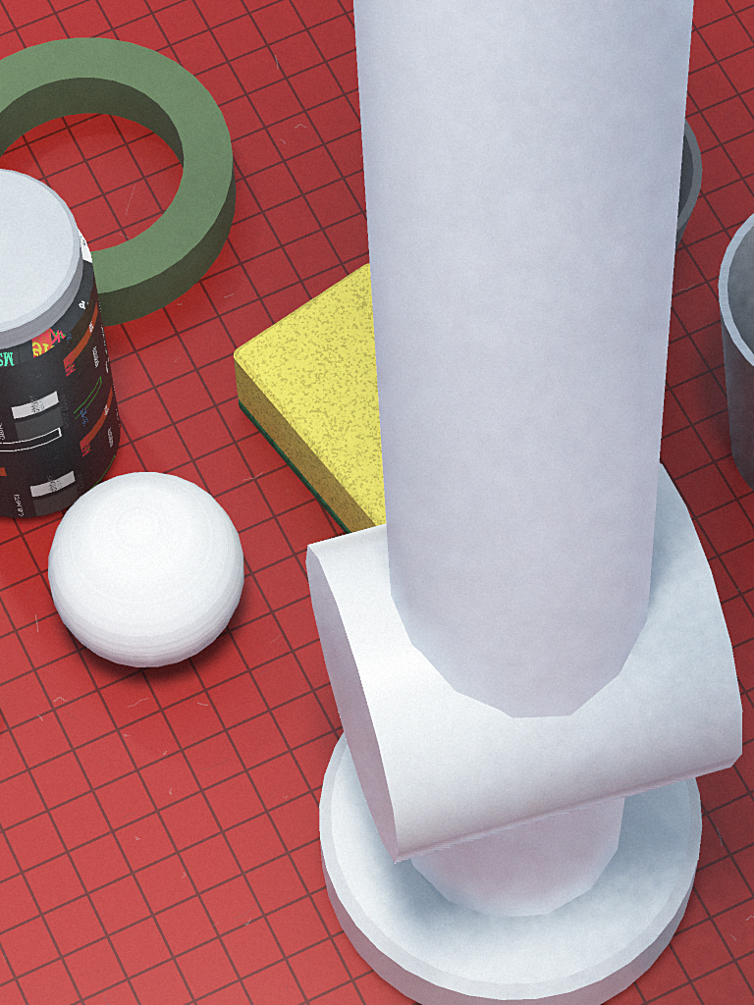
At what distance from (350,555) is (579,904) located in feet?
0.60

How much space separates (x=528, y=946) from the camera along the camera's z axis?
1.06m

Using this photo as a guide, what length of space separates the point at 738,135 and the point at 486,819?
389 millimetres

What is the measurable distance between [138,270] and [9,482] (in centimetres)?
10.0

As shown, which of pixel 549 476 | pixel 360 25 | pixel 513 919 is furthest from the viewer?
pixel 513 919

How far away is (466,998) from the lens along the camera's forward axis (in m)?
1.06

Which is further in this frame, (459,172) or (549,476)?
(549,476)

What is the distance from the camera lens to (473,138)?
698 mm

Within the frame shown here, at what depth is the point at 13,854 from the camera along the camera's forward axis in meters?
1.11

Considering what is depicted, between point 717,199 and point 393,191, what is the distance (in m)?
0.51

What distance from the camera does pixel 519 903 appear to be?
1.05 metres

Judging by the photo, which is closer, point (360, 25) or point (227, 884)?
point (360, 25)

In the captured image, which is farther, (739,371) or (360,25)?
(739,371)

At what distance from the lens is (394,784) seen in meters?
0.92

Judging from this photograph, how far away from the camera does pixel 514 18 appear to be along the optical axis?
2.163 feet

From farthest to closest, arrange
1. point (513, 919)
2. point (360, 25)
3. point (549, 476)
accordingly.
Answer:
1. point (513, 919)
2. point (549, 476)
3. point (360, 25)

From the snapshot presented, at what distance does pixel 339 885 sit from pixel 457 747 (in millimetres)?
164

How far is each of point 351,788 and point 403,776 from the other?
0.540ft

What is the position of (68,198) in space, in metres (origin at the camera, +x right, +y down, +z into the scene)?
(-0.115, -0.113, 1.231)

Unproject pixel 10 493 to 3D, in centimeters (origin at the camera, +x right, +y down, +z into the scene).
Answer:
(-12.8, -0.3, 114.7)

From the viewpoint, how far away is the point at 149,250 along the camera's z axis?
1192mm

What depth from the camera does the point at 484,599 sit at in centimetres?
86.9

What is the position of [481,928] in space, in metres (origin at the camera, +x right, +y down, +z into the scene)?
(0.034, 0.137, 1.063)
